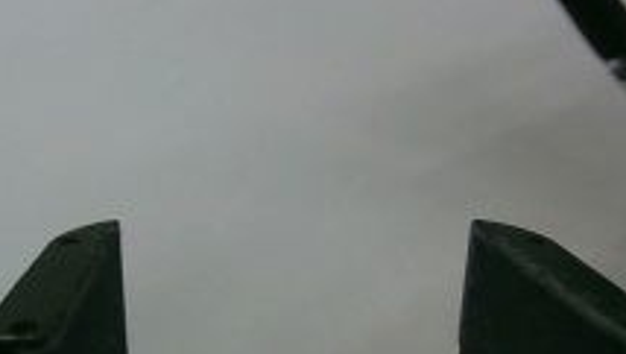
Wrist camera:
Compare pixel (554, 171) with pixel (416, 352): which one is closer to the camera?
Pixel (416, 352).
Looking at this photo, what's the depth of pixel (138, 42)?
Around 30 cm.
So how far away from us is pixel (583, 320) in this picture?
Around 7 cm.
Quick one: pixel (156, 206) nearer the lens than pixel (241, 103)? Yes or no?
Yes.
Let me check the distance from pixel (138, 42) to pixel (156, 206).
Around 11 cm.
